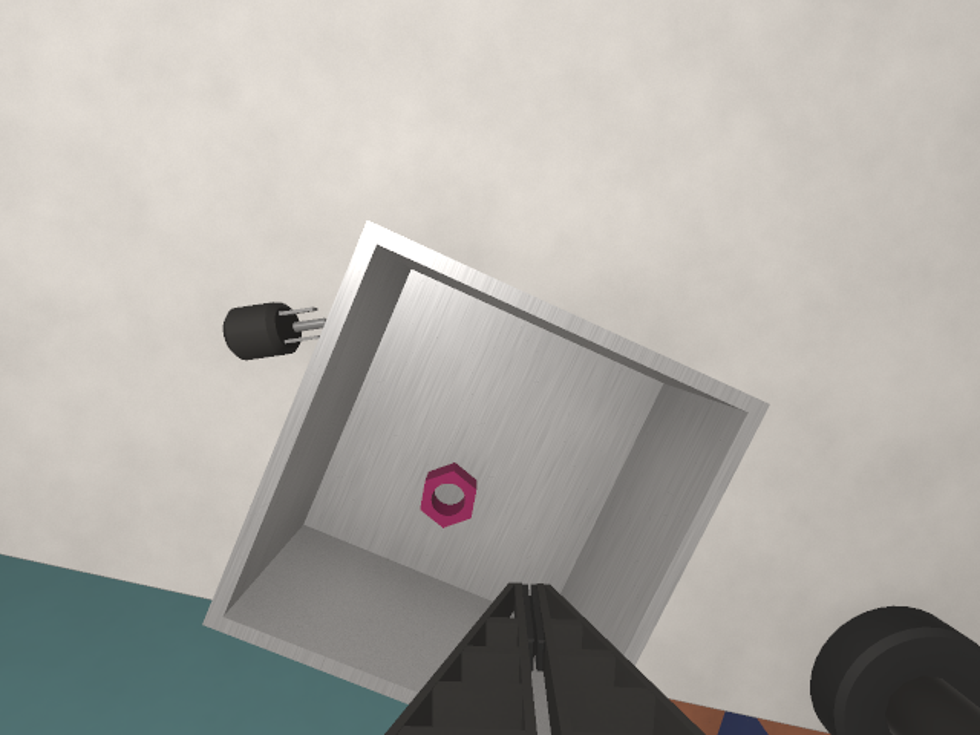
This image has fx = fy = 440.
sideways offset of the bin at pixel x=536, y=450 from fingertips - 0.012 m to the right
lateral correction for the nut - Left
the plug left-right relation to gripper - Left
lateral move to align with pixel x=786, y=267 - 0.138 m to the right
